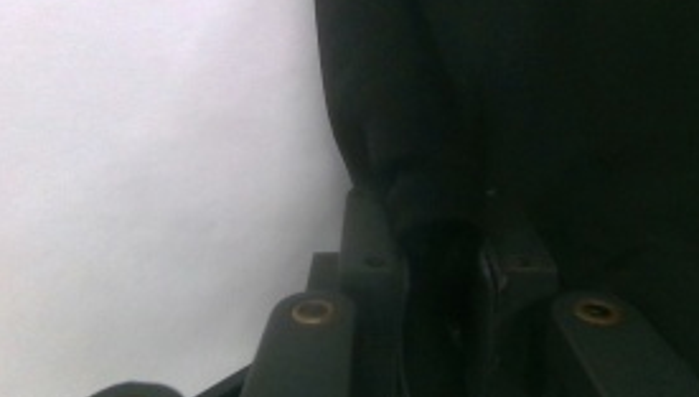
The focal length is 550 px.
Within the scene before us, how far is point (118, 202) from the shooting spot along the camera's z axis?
11.3cm

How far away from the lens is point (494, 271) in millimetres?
79

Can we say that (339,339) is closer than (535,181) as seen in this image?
Yes

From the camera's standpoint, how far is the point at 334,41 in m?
0.098

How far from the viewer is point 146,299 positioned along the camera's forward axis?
0.379ft

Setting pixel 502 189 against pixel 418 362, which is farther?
pixel 502 189

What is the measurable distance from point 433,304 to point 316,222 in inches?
1.50

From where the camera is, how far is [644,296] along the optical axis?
12.9 cm

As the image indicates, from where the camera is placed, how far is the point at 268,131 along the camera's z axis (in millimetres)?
117

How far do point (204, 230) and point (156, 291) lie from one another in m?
0.016

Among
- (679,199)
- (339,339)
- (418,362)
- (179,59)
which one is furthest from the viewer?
(679,199)

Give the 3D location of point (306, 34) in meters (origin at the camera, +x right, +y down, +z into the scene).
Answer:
(-0.009, -0.033, 0.110)

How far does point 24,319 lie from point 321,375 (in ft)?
0.261

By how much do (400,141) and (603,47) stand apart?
0.061 m

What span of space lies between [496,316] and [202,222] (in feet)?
0.215

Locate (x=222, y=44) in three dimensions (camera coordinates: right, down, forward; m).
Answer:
(-0.026, -0.032, 0.114)

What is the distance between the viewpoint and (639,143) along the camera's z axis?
0.129m

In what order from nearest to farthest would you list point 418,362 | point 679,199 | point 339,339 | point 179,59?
point 339,339, point 418,362, point 179,59, point 679,199

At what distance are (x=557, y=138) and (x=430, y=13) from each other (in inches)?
1.58

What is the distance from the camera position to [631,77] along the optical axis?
12.6 cm

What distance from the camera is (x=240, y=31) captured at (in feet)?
0.376

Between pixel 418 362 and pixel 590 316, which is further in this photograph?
pixel 418 362

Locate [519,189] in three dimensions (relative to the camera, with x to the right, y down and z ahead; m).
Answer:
(0.037, -0.002, 0.117)
